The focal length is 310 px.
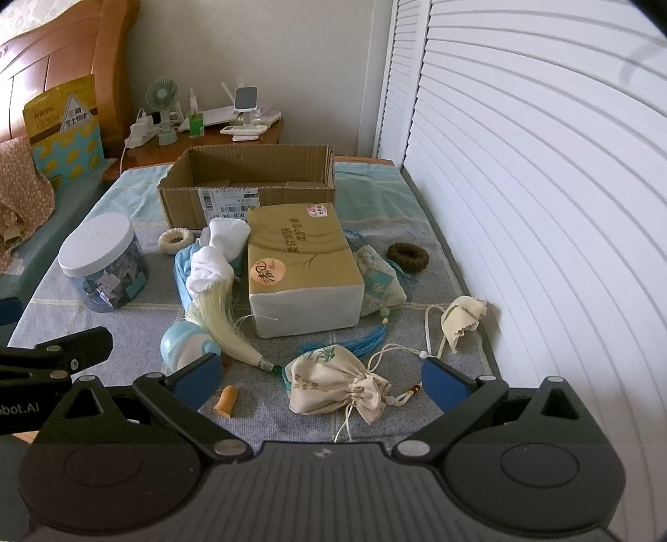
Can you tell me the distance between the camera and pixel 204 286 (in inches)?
9.79

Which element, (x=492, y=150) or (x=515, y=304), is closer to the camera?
(x=515, y=304)

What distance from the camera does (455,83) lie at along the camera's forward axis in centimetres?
34.4

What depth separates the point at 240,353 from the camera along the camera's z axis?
25.7 cm

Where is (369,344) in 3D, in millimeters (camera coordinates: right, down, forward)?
(42, 52, 274)

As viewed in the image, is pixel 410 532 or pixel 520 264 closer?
pixel 410 532

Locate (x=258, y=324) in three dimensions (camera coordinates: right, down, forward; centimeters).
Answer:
(-5.6, 3.4, 26.6)

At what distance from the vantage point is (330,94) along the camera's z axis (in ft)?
3.048

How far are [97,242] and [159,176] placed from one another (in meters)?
0.304

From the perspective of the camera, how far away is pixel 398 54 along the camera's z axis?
693mm

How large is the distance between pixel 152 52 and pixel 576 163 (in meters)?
1.215

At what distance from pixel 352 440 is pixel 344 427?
0.040 ft

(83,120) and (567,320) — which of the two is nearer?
(567,320)

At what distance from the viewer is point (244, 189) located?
350 millimetres

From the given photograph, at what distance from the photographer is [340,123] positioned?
1.008 meters

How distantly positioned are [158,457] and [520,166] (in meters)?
0.328

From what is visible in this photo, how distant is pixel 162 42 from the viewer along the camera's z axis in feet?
2.350

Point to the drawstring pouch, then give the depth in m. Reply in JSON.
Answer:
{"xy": [337, 383], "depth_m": 0.224}
